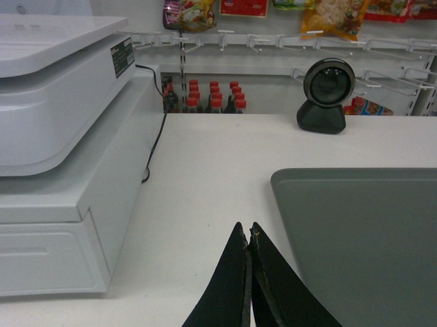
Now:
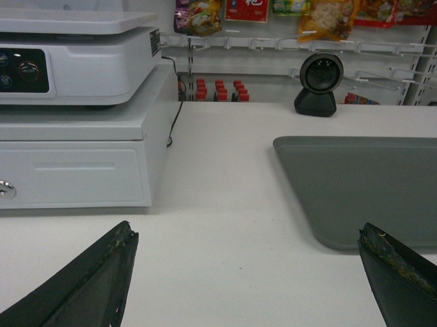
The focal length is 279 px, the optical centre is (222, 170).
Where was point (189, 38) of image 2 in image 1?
[181, 36]
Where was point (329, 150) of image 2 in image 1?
[339, 185]
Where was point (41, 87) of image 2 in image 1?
out of view
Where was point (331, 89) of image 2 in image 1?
[340, 102]
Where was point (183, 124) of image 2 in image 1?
[166, 147]
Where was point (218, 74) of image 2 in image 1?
[213, 75]
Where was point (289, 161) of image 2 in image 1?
[290, 203]
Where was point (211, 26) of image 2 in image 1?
[205, 22]
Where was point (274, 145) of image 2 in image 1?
[272, 181]
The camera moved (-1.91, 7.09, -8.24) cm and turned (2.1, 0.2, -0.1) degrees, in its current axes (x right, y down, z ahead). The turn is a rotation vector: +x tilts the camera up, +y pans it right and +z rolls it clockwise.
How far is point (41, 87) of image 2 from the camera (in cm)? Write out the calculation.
Same point in image 1: out of view, so can't triangulate
Estimated depth ≈ 24.0 cm
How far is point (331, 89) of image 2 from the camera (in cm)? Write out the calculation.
Same point in image 1: (340, 102)
Lens distortion: small
Without the rotation = (340, 102) rotated by (-2.1, -0.2, 0.1) degrees = (338, 113)
Disparity in y = 113 - 89 = 24 px
Pixels from centre = 113 - 170 = -57 px
Depth = (focal length * move down - pixels from centre * move ahead) / disparity = (279 * 7.09 - (-57) * (-8.24)) / 24 = (1978.11 - 469.68) / 24 = 1508.43 / 24 = 62.9 cm
